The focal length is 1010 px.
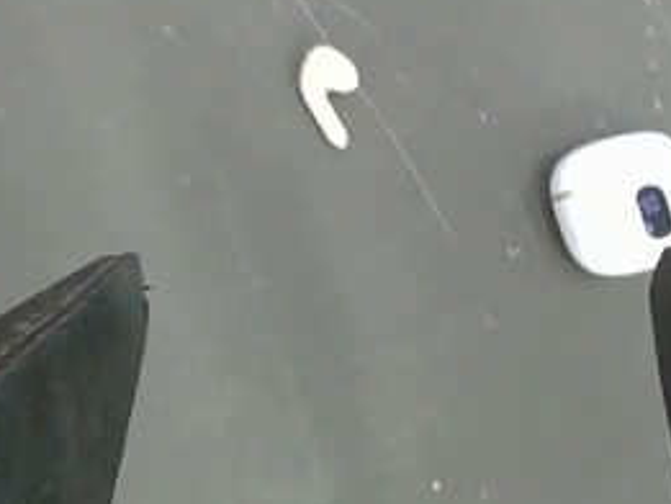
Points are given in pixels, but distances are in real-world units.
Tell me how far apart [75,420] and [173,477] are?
0.549 ft

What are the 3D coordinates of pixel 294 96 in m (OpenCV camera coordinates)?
(-0.013, -0.050, 0.321)

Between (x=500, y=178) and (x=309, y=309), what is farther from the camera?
(x=500, y=178)

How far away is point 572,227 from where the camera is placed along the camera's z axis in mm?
326

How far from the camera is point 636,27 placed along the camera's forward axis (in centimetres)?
36.8

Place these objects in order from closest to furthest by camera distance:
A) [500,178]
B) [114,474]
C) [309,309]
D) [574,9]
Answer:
[114,474], [309,309], [500,178], [574,9]

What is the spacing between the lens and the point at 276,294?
30.5 cm

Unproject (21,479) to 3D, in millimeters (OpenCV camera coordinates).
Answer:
(-32, 23, 109)

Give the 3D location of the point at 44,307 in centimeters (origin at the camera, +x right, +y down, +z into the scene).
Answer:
(-3.5, 0.6, 12.6)

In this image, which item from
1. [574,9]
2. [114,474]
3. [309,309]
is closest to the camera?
[114,474]

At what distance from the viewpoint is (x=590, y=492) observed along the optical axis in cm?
32.1

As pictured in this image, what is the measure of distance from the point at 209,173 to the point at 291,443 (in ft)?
0.273

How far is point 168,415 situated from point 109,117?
8.9cm

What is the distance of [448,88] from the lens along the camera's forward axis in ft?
1.107

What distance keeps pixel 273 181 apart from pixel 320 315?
0.143 feet

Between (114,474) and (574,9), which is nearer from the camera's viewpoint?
(114,474)

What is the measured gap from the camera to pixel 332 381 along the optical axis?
0.305 metres

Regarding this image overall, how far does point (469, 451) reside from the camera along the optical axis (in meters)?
0.313

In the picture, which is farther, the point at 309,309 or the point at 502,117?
the point at 502,117

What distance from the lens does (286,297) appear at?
0.306 metres

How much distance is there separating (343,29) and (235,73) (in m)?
0.041

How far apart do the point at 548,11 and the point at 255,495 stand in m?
0.196

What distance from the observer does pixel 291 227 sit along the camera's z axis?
311mm
